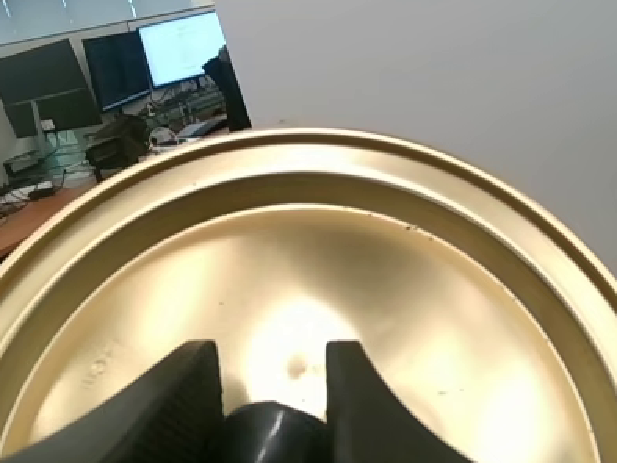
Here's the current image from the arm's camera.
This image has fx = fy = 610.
Is the surface at [367, 169] or is the surface at [118, 27] the farther one from the camera?
[a] the surface at [367, 169]
[b] the surface at [118, 27]

b

depth check: the surface at [575, 83] beyond the surface at [46, 168]?
[a] No
[b] Yes

a

please estimate depth for the surface at [251, 53]
[a] 343 millimeters
[b] 168 millimeters
[c] 699 millimeters
[d] 82 millimeters

c

Range to the surface at [18, 61]?
[a] 5371 millimeters
[b] 2730 millimeters
[c] 10567 millimeters
[d] 20790 millimeters

b

Distance of the surface at [467, 100] from the lens?
[a] 595 millimeters
[b] 985 millimeters

a

For the log: distance between the surface at [118, 27] and the surface at [467, 100]?
[a] 3292 millimeters
[b] 4889 millimeters

a

What's the spatial distance between the surface at [46, 168] and the surface at [18, 61]?
[a] 3975 millimeters
[b] 981 millimeters
[c] 1975 millimeters
[d] 487 millimeters

d

